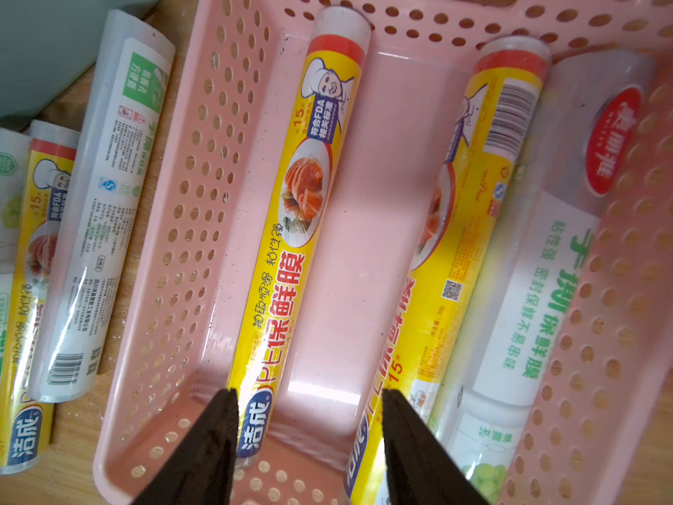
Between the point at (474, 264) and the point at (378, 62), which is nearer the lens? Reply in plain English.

I'd say the point at (474, 264).

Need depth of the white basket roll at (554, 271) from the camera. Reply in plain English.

About 163 mm.

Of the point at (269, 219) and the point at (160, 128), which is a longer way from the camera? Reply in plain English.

That's the point at (160, 128).

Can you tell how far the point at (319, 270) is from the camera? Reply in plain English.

Maybe 229 mm.

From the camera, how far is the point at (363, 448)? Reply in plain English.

About 194 mm.

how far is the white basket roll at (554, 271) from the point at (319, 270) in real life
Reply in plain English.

147 mm or so.

